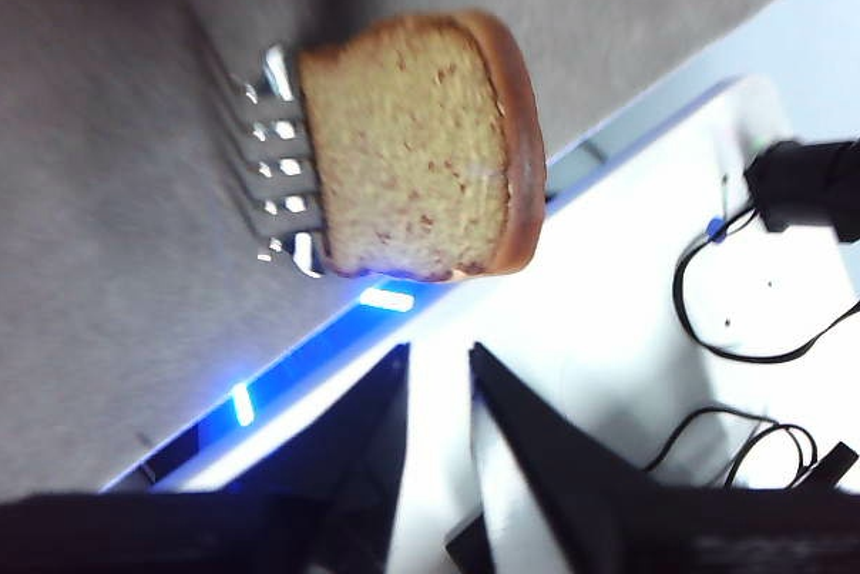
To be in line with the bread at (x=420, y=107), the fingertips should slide 0.3 in to the left.
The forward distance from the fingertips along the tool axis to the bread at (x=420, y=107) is 5.4 in.
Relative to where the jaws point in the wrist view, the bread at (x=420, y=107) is 1.2 in up.
